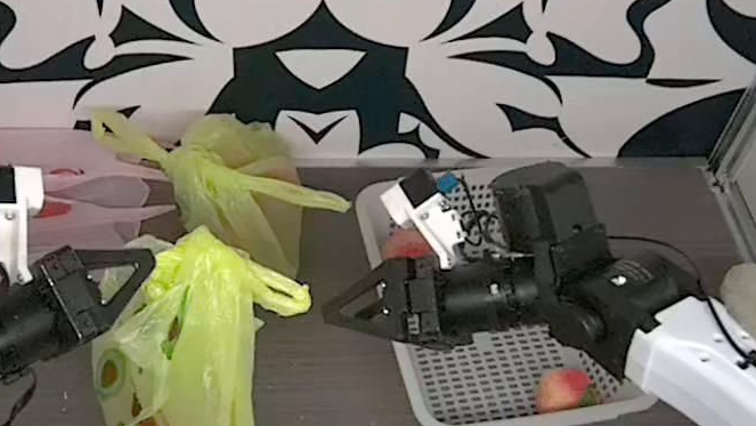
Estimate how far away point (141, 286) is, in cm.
66.6
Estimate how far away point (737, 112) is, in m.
1.20
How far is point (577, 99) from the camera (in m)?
1.20
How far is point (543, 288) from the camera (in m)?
0.62
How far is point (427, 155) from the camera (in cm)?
126.5
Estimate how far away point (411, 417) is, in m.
0.87
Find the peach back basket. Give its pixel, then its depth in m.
(559, 390), 0.930 m
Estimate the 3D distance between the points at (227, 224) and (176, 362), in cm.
36.5
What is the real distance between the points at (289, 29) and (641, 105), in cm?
50.7
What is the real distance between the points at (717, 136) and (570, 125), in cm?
21.9
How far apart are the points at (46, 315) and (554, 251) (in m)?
0.36
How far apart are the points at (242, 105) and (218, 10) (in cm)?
14.6
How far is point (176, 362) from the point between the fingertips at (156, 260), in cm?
8.2
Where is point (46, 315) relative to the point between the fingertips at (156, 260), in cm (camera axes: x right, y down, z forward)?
-6.6, 3.7, -7.7
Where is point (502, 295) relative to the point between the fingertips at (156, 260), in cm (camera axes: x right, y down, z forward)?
26.7, 2.6, -1.7
